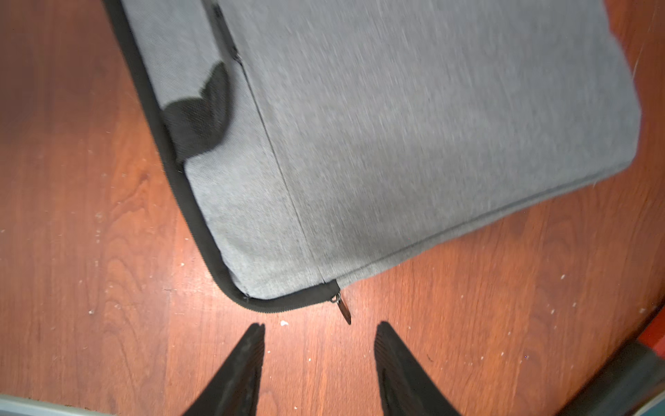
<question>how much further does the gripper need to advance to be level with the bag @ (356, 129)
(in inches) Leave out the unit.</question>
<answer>3.8</answer>
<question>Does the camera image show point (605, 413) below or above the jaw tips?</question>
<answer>Below</answer>
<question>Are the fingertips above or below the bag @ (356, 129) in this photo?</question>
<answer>Below</answer>
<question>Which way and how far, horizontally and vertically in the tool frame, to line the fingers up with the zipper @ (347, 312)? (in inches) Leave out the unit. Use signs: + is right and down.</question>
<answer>[0.6, 2.8]</answer>
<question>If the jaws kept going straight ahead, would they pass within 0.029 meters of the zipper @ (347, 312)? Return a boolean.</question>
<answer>False</answer>
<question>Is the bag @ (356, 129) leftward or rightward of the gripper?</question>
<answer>right</answer>
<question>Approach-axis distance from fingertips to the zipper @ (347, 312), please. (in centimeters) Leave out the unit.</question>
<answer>7.3</answer>
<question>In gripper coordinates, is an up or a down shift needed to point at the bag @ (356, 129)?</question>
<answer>up</answer>
